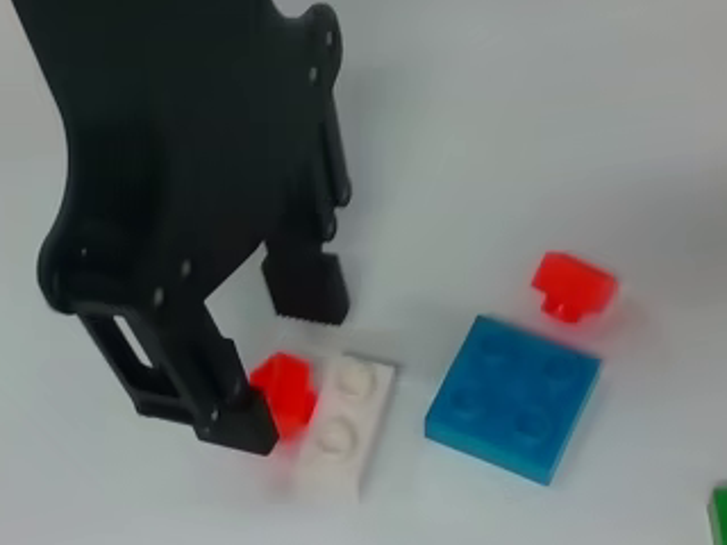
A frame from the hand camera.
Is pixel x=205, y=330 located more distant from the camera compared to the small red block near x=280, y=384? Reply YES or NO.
NO.
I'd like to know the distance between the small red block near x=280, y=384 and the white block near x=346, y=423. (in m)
The distance is about 0.018 meters.
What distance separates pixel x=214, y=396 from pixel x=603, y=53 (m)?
It's about 0.163 meters.
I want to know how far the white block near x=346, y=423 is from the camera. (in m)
Looks like 0.324 meters.
